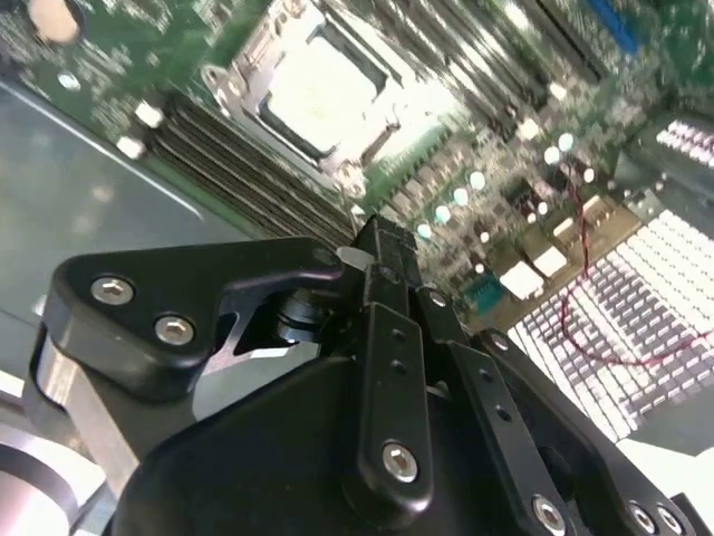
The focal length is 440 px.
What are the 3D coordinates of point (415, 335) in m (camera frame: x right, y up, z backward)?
(0.013, -0.016, -0.099)

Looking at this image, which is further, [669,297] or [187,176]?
[187,176]

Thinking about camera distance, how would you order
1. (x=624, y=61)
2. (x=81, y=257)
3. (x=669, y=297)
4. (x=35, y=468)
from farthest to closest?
(x=35, y=468), (x=624, y=61), (x=669, y=297), (x=81, y=257)

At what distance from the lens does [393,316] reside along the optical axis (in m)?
0.102

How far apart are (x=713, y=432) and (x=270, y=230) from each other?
0.222 m

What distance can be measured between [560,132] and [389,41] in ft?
0.343

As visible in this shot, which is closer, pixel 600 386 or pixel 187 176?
pixel 600 386

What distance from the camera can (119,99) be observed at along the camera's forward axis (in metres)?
0.223

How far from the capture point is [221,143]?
235mm

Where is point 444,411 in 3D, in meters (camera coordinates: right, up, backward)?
(0.018, -0.030, -0.089)

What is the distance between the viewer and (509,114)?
0.227 meters

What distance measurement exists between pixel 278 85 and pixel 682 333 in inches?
8.37

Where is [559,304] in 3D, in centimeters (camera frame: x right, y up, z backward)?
(11.4, -2.2, -24.6)

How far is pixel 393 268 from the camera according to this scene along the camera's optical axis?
13.3 cm

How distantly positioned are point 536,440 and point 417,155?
17.5 cm

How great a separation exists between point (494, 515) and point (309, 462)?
2.9 cm

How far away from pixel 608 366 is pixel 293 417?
0.183 meters

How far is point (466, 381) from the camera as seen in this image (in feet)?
0.298

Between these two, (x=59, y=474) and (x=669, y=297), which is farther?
(x=59, y=474)

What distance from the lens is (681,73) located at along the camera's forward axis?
194 millimetres

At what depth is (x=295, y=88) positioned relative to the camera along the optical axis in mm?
215

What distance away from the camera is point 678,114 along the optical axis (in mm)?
223

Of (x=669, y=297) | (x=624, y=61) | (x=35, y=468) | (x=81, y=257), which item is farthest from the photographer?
(x=35, y=468)
